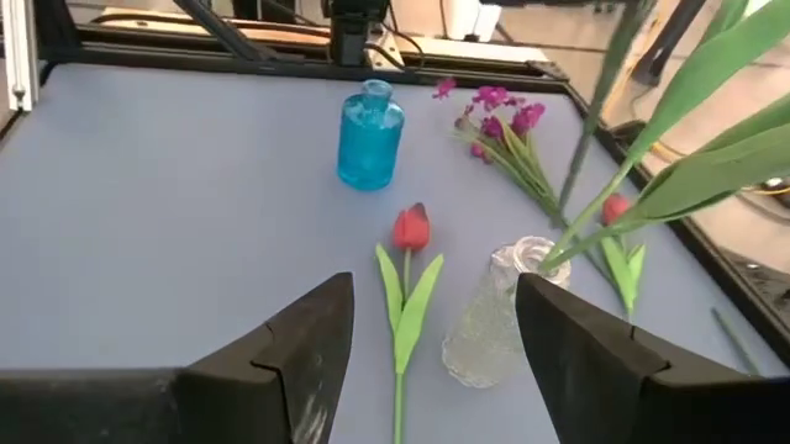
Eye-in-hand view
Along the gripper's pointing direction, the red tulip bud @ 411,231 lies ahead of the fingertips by 24.6 cm.
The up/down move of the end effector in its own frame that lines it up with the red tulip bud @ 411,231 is 8.0 cm down.
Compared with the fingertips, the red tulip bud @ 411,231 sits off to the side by 0.1 cm left.
